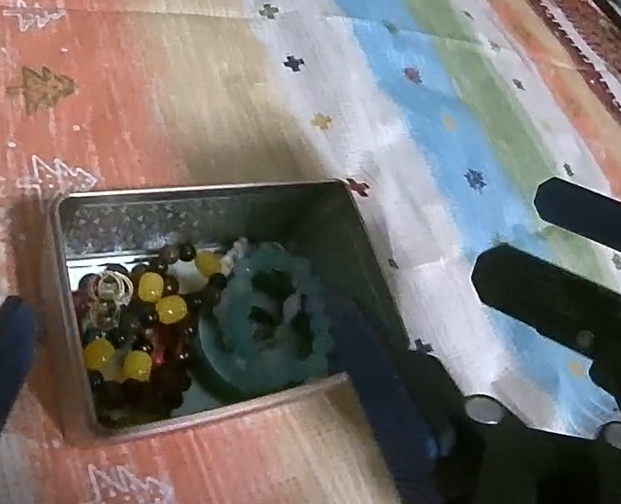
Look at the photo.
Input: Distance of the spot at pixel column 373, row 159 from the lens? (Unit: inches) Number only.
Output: 14.7
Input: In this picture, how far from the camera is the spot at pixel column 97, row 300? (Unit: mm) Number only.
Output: 225
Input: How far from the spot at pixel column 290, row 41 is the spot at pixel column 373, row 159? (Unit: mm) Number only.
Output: 119
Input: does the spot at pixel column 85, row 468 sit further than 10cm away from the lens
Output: yes
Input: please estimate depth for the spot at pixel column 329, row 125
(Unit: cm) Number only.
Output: 36.8
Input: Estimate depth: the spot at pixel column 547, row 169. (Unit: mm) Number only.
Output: 510
